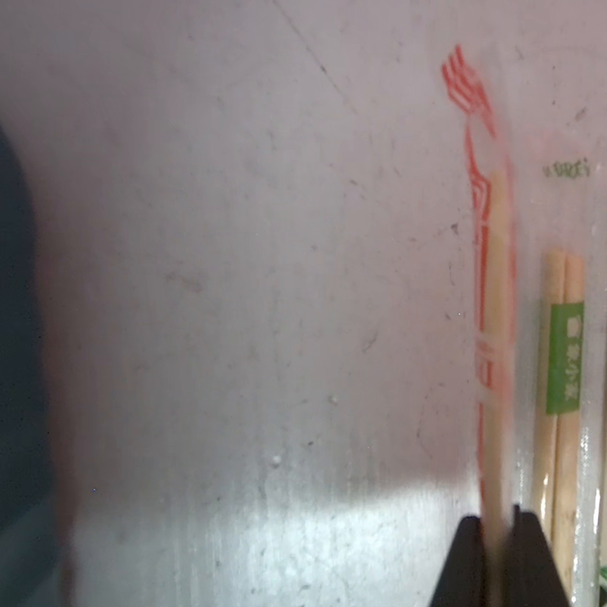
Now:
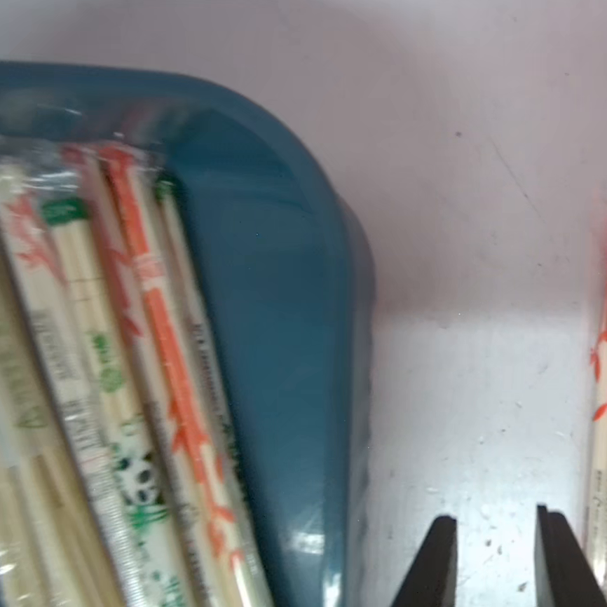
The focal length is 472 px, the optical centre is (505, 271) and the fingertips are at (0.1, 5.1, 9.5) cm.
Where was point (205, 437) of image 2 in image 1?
out of view
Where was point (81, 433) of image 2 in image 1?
out of view
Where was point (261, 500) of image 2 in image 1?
out of view
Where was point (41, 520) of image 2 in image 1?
out of view
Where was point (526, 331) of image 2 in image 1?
[337, 288]
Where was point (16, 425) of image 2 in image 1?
out of view
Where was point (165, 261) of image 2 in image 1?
out of view
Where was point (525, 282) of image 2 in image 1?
[331, 211]
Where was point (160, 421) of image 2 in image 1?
out of view
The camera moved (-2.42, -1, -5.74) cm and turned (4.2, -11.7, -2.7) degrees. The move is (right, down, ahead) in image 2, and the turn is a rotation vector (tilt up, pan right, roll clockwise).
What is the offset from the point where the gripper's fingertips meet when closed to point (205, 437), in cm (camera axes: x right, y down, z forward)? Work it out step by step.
In image 1: out of view, so can't triangulate
Estimated depth ≈ 16.0 cm
Right of the camera ≈ -10.2 cm
Down from the camera ≈ 5.2 cm
From the fingertips = (right, down, depth) - fingertips = (-10.2, 5.2, 16.0) - (0.1, 5.1, 9.5) = (-10.3, 0.1, 6.5) cm
Would closing now pinch that exact spot? no
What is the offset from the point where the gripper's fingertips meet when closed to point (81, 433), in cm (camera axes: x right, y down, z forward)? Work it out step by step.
In image 1: out of view, so can't triangulate
Estimated depth ≈ 15.1 cm
Right of the camera ≈ -13.6 cm
Down from the camera ≈ 4.8 cm
From the fingertips = (right, down, depth) - fingertips = (-13.6, 4.8, 15.1) - (0.1, 5.1, 9.5) = (-13.7, -0.3, 5.6) cm
Would closing now pinch that exact spot? no
